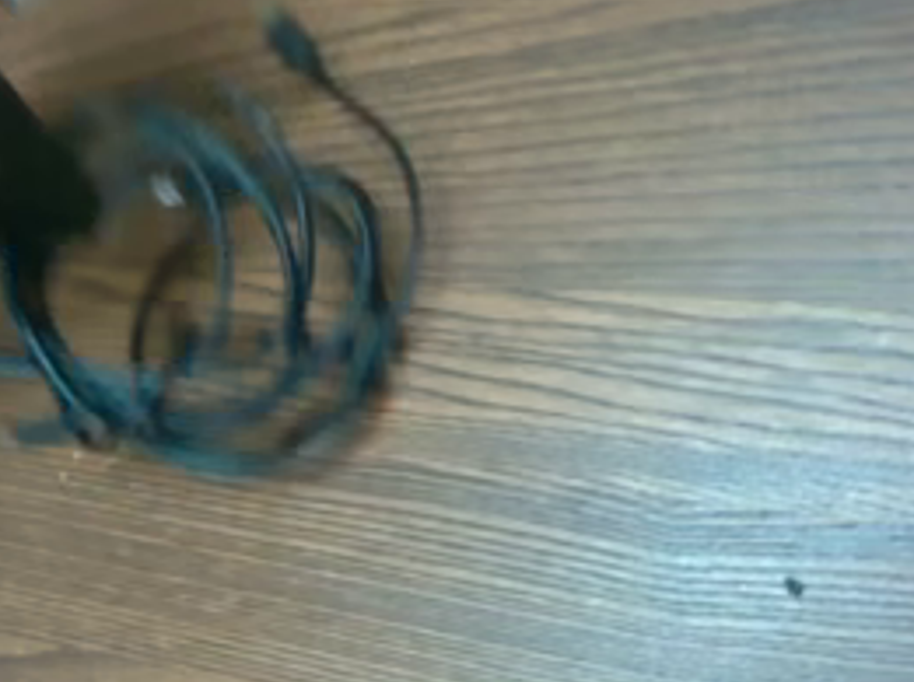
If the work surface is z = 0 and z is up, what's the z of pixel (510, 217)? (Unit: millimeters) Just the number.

0

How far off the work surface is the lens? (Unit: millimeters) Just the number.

407

